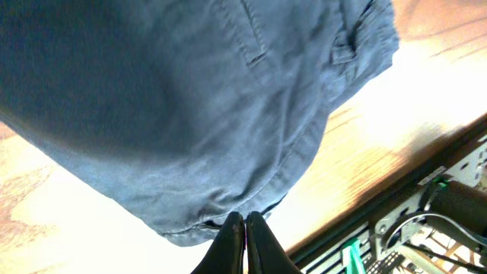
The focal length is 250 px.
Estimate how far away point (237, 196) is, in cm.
19.8
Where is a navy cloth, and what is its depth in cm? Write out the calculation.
Position in the image: (173, 94)
Endpoints: (5, 122), (325, 122)
Size in pixels = 325 - 5 = 320 px
Physical size ≈ 21.1 cm
Depth = focal length × physical size / size in pixels = 250 × 21.1 / 320 = 16.5 cm
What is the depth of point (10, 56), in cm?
11.8
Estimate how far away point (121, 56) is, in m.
0.137
